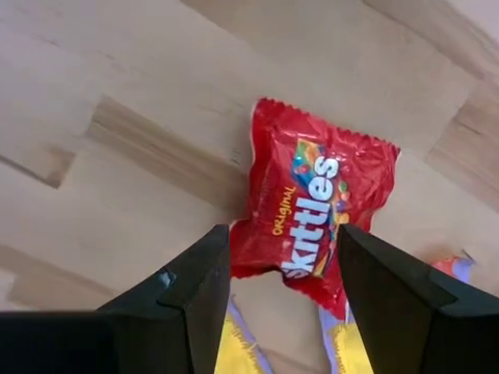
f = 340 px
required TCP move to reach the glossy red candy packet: right by 1cm, up by 0cm, forward by 2cm
